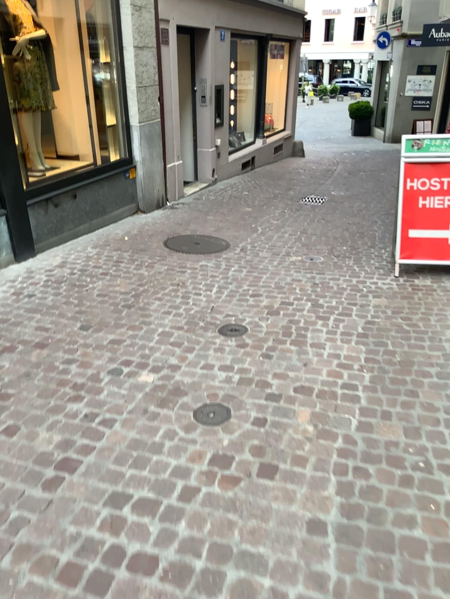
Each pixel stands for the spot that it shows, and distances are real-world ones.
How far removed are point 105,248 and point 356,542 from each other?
3.79m

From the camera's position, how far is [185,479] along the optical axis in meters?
2.05

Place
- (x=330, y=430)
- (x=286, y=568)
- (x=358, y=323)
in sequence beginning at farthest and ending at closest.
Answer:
(x=358, y=323) > (x=330, y=430) > (x=286, y=568)

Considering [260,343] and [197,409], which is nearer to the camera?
[197,409]

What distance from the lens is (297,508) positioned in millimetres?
1901

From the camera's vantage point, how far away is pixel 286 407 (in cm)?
252

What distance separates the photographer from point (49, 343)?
3117 millimetres

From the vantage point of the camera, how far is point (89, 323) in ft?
11.2

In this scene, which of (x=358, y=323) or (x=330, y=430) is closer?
(x=330, y=430)

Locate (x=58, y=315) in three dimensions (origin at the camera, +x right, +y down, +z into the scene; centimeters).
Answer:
(-117, 16, 350)

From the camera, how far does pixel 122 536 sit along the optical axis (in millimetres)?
1780

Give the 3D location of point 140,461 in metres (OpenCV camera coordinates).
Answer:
(-0.36, 0.73, 2.16)

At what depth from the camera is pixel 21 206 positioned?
4.39m

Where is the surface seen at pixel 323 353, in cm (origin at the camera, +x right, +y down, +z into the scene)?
(60, 37, 302)

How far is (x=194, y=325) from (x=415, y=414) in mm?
1555

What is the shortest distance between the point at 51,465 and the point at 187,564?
0.77 meters

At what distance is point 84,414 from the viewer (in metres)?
2.46

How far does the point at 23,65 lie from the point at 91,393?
3.31 meters

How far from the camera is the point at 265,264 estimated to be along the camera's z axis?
4617mm

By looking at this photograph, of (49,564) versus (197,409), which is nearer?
(49,564)

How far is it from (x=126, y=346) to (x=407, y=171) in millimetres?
2849

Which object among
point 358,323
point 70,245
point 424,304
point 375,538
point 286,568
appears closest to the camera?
point 286,568

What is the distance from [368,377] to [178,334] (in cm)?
124
